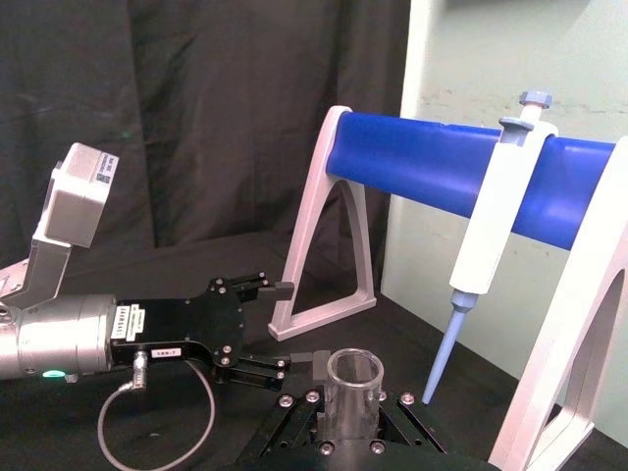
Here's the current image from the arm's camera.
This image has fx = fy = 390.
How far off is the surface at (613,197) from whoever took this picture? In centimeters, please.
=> 22.3 centimeters
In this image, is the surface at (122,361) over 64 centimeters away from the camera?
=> no
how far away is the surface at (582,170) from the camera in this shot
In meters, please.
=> 0.244 meters
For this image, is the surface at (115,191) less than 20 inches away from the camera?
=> no
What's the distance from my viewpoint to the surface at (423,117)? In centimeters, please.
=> 83.9 centimeters
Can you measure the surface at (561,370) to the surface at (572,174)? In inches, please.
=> 5.0 inches
